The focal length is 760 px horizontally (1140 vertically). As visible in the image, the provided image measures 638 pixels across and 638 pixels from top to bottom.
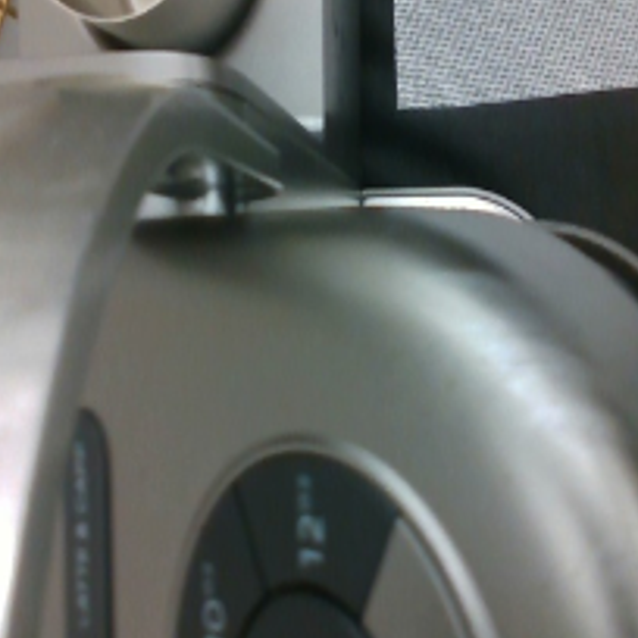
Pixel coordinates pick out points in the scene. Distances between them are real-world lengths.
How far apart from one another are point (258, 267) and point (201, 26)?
0.20 metres

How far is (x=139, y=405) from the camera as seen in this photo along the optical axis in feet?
0.44

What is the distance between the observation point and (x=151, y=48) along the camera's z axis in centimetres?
32.1

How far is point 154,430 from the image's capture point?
13.2 centimetres

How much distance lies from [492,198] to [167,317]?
1.015 ft

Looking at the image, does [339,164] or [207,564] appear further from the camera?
[339,164]

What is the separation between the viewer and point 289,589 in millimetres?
118

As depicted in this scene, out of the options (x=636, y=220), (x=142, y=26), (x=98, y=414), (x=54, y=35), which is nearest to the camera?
(x=98, y=414)

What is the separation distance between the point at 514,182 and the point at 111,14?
0.23m

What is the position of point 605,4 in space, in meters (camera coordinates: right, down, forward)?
(0.159, -0.116, 0.427)

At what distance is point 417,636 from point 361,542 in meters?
0.01

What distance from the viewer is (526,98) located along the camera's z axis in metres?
0.43

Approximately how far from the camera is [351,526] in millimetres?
112

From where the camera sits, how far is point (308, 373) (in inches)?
5.07

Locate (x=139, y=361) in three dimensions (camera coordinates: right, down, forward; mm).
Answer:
(-31, 5, 135)

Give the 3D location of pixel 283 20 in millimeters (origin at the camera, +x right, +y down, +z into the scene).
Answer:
(-15, -84, 324)

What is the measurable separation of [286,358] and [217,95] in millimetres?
81

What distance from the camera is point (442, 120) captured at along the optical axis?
1.451ft

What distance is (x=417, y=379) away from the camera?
125 mm

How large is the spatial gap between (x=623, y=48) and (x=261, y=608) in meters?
0.38

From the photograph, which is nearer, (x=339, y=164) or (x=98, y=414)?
(x=98, y=414)

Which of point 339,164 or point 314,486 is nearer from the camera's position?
point 314,486

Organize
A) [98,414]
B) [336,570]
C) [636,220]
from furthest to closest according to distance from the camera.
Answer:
[636,220]
[98,414]
[336,570]
